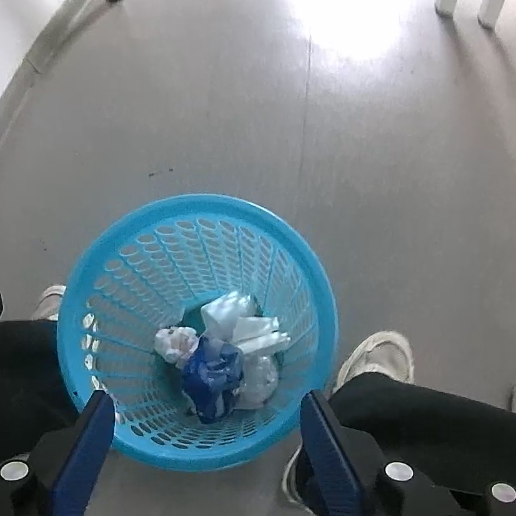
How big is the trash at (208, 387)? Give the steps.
Actual size ≈ 10.2 cm
Edges: (200, 420), (221, 339)
Size in pixels = sqrt((221 - 200)^2 + (420 - 339)^2) = 84 px
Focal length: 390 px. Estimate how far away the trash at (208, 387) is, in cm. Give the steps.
Distance from the camera = focal length * actual size / size in pixels = 390 * 10.2 / 84 = 47.4 cm
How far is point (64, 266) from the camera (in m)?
0.655
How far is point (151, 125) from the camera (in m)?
0.706
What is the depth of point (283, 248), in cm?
35.7
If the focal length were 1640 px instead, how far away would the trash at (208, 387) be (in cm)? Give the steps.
Distance from the camera = focal length * actual size / size in pixels = 1640 * 10.2 / 84 = 199.1 cm
